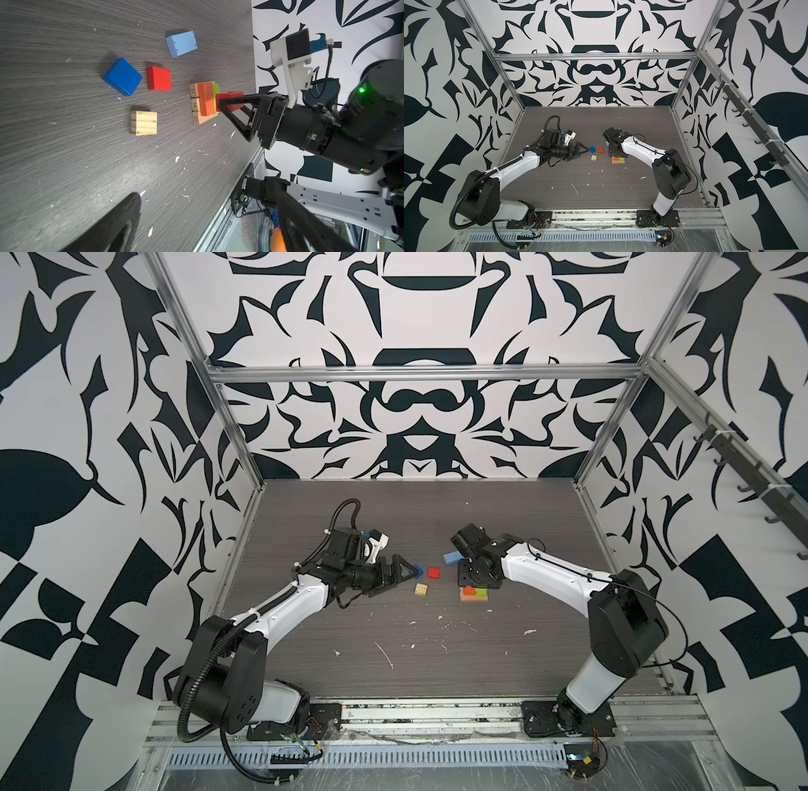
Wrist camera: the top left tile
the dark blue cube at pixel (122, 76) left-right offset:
Left: 9 centimetres.
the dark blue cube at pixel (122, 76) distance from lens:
16 centimetres.
